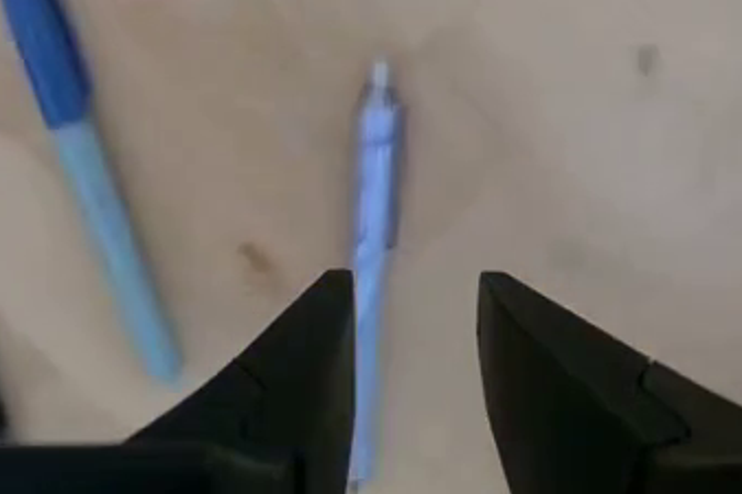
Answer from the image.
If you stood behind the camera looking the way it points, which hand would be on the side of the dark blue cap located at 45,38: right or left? left
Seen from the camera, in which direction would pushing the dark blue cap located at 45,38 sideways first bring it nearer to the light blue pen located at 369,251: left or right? right
